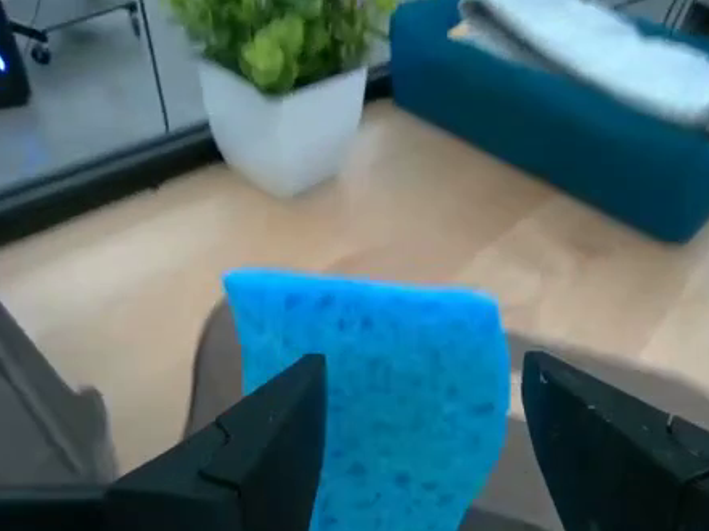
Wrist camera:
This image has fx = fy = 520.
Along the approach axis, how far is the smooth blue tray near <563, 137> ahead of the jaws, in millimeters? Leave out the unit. 234
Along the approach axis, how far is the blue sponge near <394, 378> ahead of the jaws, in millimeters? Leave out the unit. 10
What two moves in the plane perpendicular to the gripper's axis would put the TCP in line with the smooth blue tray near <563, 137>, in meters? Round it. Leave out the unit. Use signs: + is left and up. [-0.11, 0.03]
